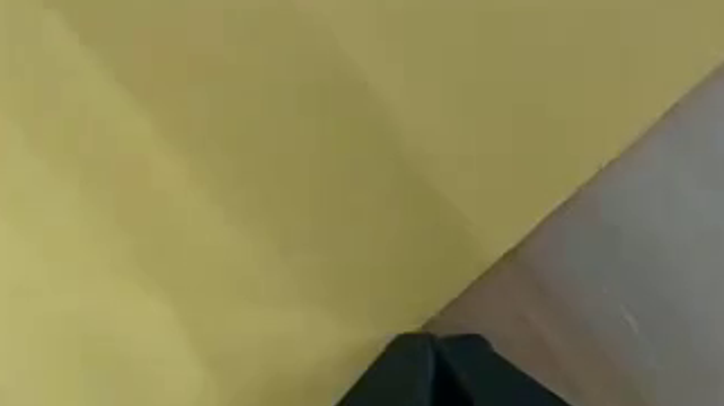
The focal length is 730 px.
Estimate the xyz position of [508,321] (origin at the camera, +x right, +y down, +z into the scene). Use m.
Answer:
(0.020, 0.016, 0.100)

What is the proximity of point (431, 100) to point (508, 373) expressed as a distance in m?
0.039

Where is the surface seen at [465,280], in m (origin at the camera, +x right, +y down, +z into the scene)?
(0.015, 0.011, 0.102)

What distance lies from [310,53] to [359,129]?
0.013 meters

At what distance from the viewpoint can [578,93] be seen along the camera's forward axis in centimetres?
9.7

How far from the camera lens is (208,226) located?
0.113m

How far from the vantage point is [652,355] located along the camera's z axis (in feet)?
0.311

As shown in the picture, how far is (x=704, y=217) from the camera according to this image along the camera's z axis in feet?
0.301

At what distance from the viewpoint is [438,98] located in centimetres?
10.2

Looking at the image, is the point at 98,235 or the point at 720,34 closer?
the point at 720,34

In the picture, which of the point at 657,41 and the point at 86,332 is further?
the point at 86,332

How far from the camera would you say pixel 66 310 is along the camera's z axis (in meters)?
0.122

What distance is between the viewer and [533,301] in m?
0.099

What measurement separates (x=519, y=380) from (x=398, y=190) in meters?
0.033

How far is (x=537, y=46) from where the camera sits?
0.097 meters

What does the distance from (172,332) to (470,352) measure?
5.0 centimetres

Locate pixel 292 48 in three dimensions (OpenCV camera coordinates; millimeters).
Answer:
(-10, -22, 107)

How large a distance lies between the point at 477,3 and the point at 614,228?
3.5cm

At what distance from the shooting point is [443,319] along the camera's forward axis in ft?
0.341

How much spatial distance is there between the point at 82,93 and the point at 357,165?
4.7 cm

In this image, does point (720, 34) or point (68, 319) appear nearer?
point (720, 34)
